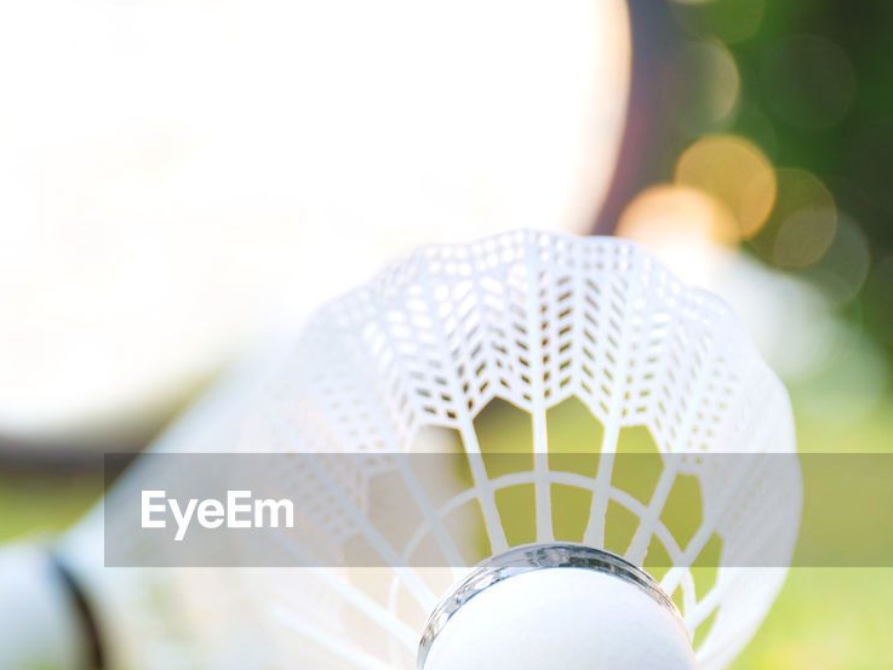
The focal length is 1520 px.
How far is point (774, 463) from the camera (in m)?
0.174
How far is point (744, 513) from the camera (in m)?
0.173
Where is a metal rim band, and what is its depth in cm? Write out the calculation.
Position in the image: (525, 567)
Edge pixels: (429, 617), (640, 567)
Apparent span = sqrt((640 - 429)^2 + (617 - 567)^2) = 217 px
Physical span ≈ 2.3 cm
Depth = focal length * physical span / apparent span = 1520 * 2.3 / 217 = 16.1 cm
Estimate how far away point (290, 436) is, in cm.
18.0
